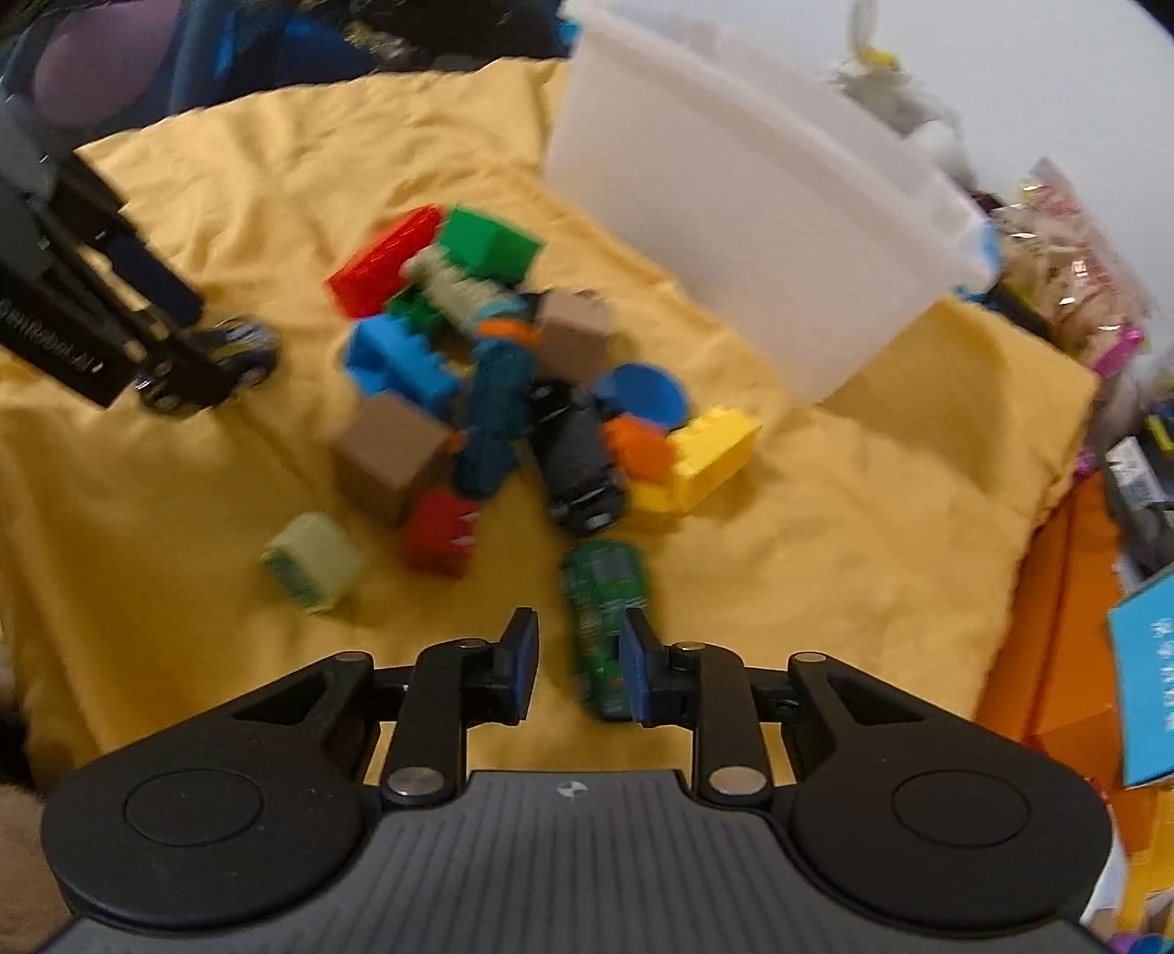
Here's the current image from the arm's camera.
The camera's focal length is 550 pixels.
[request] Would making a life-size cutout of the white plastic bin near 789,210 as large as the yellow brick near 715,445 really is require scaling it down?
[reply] yes
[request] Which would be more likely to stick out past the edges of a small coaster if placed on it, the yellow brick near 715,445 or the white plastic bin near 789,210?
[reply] the white plastic bin
